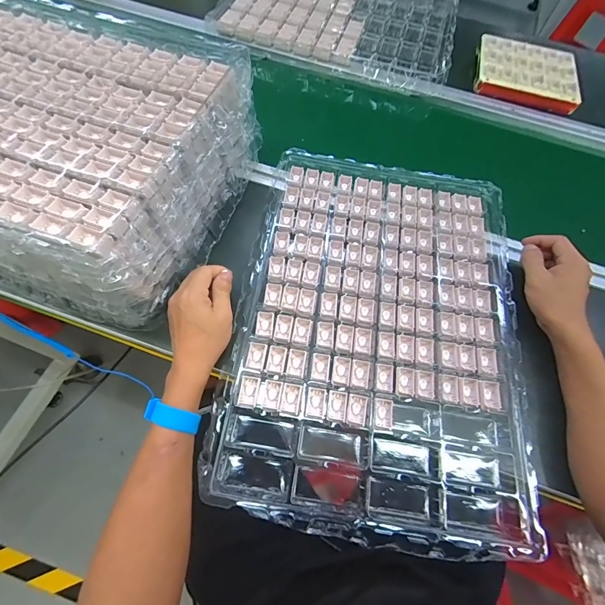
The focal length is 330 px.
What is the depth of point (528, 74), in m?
0.671
